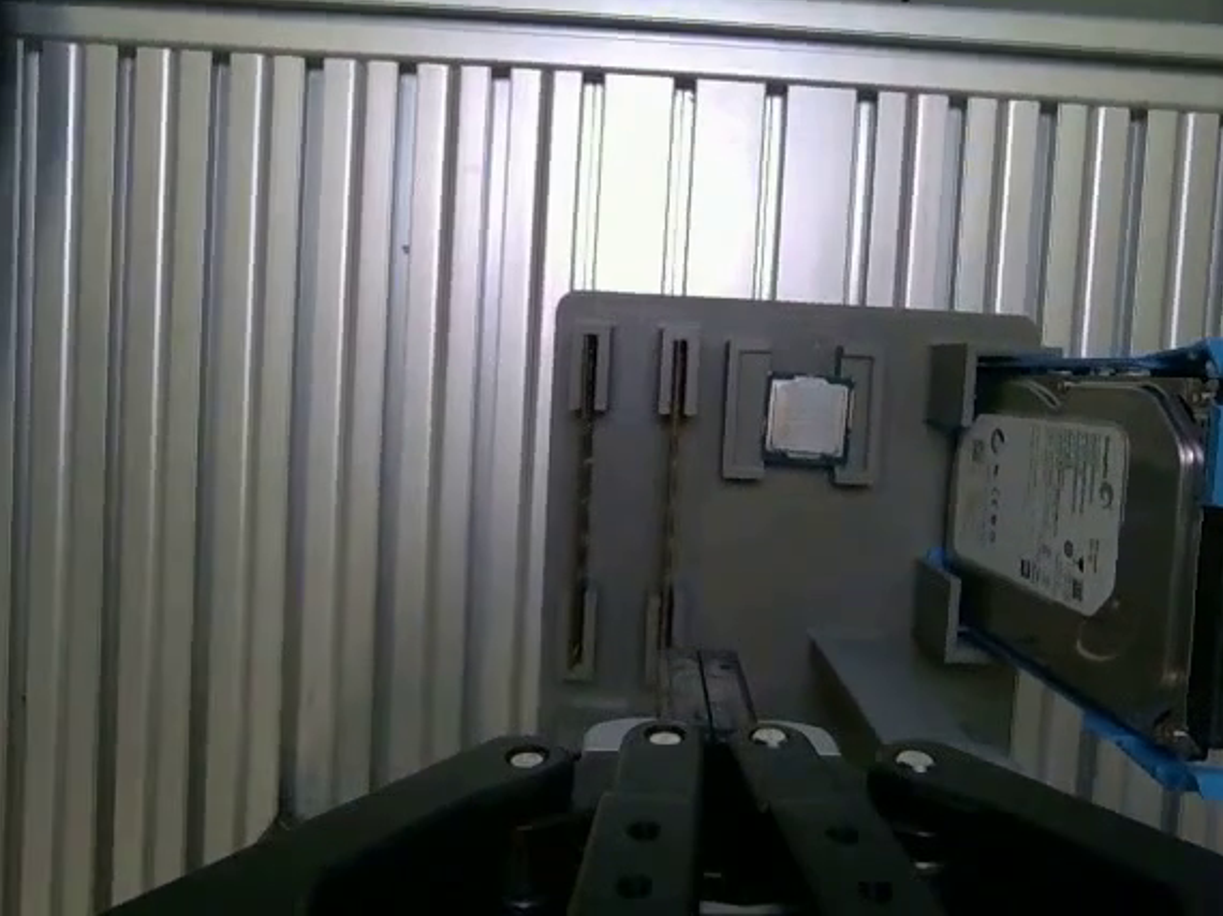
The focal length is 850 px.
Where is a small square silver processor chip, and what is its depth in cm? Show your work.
Position in the image: (809, 406)
Endpoints: (804, 461), (811, 375)
Span in the image = √((811 - 804)² + (461 - 375)²) = 86 px
Actual span ≈ 3.5 cm
Distance = focal length · actual span / span in the image = 850 · 3.5 / 86 = 34.6 cm
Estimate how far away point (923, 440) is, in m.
0.362
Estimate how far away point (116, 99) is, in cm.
36.1
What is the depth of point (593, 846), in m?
0.082
